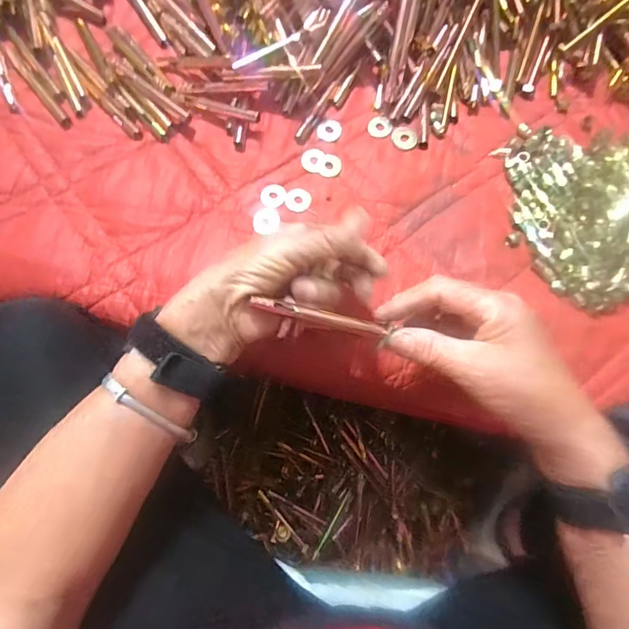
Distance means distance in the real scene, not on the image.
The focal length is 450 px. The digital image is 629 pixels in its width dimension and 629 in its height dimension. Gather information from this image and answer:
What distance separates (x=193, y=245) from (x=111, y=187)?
3.66 inches

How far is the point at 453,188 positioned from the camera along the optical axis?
1.347 feet

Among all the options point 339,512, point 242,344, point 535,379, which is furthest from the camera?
point 339,512

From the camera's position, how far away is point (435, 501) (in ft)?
2.25

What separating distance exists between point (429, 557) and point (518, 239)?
1.746 ft

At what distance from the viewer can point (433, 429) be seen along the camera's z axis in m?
0.67

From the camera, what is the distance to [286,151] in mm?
411

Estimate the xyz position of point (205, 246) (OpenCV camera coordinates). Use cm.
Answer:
(-9.3, -5.7, 38.3)

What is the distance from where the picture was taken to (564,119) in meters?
0.43

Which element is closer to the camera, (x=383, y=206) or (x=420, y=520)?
(x=383, y=206)

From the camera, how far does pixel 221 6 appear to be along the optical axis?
0.40m

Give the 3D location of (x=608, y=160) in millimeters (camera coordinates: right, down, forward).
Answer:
(267, -140, 410)

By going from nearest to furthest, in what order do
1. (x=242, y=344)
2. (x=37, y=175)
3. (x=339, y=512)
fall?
(x=242, y=344) < (x=37, y=175) < (x=339, y=512)

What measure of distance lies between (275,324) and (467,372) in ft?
0.42

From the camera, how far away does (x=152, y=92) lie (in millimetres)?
407

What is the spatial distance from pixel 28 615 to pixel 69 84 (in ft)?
1.35

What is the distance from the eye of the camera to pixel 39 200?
1.278 feet

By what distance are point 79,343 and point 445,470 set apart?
1.788 feet

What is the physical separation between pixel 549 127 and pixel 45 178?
460mm

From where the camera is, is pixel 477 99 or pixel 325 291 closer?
pixel 325 291

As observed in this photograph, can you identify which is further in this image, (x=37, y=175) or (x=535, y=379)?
(x=37, y=175)

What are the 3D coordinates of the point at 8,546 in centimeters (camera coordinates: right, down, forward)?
(-16.7, 12.7, 24.6)

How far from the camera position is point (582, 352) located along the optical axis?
0.37 meters
